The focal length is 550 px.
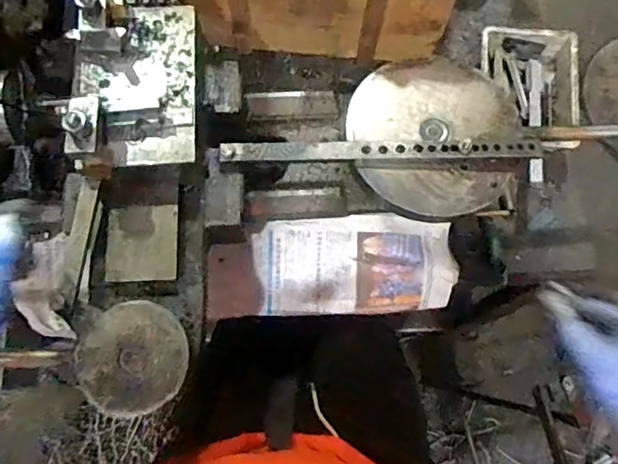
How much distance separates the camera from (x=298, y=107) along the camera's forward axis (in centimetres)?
62.7

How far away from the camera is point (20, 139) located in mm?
516

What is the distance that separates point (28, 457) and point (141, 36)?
1118 millimetres

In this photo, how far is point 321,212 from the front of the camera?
1.965 ft

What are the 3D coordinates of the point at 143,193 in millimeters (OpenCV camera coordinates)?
(-164, -38, 542)

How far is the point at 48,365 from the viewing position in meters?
0.490

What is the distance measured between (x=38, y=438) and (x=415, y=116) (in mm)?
1180

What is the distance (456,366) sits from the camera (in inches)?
53.17

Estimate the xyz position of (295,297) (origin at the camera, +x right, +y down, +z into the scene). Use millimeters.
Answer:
(-16, 80, 673)

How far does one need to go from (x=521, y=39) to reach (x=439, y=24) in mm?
154

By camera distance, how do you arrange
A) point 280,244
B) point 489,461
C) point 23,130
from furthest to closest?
point 489,461 > point 280,244 > point 23,130

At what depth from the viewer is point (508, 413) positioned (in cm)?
131.4

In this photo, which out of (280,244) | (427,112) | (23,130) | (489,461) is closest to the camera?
(23,130)

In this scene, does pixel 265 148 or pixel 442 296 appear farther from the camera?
pixel 442 296

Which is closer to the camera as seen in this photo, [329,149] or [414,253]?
[329,149]

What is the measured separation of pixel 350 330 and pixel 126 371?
1.030 feet

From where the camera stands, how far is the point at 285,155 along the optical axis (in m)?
0.578

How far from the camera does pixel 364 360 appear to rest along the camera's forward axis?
0.702m

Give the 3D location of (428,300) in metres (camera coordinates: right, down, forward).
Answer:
(0.150, 0.086, 0.688)

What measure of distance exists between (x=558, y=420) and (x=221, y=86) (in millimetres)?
609

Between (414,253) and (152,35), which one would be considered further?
(414,253)

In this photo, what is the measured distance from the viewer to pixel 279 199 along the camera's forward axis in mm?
586

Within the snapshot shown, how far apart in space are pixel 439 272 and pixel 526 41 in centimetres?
36.3
